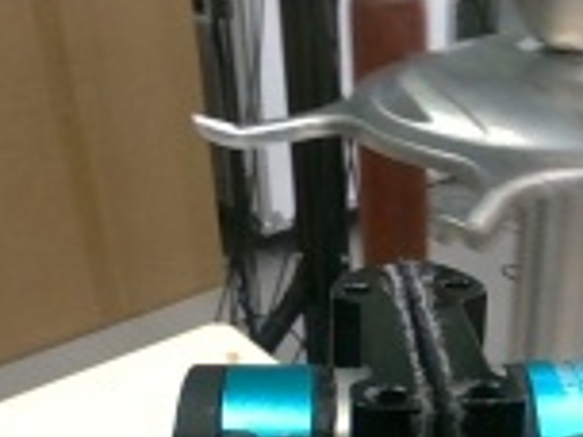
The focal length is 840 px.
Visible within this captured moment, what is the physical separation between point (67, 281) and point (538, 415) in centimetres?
213.0

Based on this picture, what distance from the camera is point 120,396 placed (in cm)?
75.9

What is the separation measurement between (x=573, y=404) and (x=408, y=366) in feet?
0.057

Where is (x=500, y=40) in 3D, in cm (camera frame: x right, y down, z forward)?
(4.0, -3.4, 16.2)

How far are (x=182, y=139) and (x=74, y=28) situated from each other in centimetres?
38.8

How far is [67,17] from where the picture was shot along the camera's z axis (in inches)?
77.24

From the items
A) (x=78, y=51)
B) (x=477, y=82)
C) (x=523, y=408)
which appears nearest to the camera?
(x=523, y=408)

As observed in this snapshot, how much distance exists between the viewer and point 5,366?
2077mm

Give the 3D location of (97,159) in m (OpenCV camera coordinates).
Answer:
(-0.474, -0.142, 2.089)

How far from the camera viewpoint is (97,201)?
6.940 feet

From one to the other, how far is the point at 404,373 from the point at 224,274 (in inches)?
91.37

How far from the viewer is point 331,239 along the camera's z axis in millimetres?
1642

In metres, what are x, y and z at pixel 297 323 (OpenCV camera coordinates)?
(0.013, 0.219, 1.710)

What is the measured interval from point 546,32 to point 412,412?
0.089 meters

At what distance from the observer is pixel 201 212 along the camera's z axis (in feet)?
7.525

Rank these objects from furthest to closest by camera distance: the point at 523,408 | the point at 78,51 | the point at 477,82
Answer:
the point at 78,51 > the point at 477,82 > the point at 523,408

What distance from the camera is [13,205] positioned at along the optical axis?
2001mm

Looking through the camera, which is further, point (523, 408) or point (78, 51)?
point (78, 51)

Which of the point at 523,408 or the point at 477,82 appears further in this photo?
the point at 477,82

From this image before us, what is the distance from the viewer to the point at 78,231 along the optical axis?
6.912ft

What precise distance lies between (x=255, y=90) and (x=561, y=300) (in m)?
1.652

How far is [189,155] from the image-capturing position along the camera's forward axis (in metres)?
2.229
